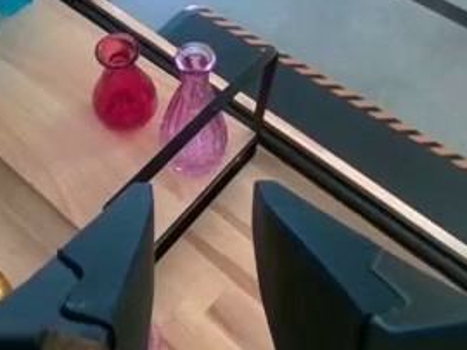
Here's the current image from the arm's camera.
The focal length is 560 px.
Is the red vase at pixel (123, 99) less than 130mm wide?
=> yes
To be horizontally centred in the wrist-camera photo, does the red vase need to move right or left?
=> right
